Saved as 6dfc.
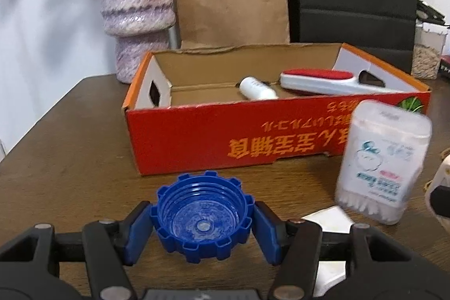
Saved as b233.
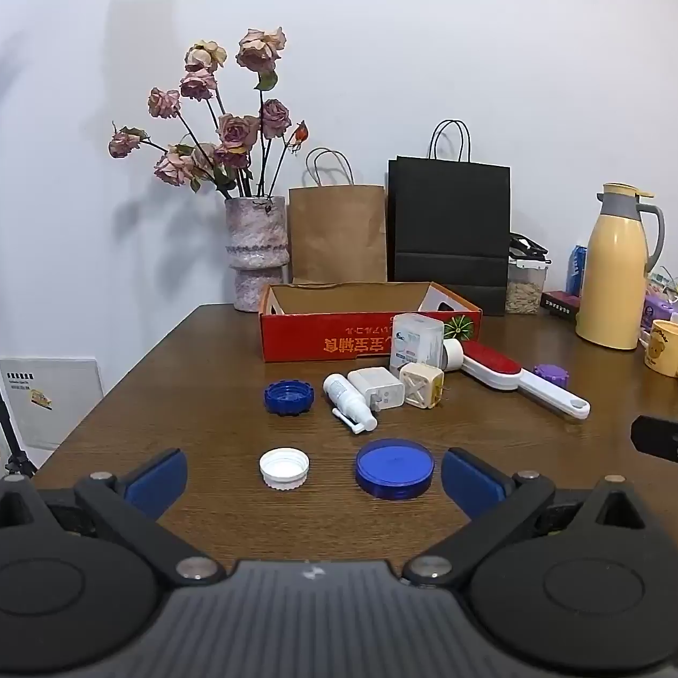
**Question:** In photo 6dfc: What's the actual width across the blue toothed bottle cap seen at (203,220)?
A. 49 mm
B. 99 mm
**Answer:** A. 49 mm

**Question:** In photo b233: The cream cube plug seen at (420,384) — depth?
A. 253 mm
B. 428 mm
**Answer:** B. 428 mm

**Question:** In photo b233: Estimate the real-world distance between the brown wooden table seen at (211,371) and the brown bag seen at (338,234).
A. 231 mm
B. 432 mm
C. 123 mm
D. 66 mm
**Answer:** B. 432 mm

